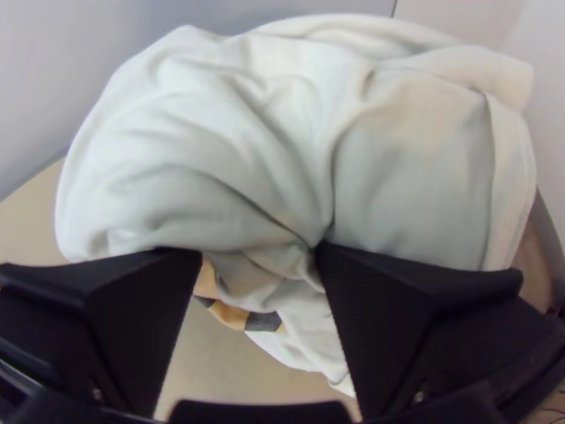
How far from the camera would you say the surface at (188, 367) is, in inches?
8.9 inches
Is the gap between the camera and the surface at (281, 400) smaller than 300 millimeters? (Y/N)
Y
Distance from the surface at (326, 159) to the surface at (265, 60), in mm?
50 millimeters
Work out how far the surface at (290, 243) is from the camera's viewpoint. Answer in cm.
9.8 centimeters
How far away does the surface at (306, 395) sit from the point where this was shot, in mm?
217 millimeters
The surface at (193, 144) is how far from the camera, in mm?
87 millimeters
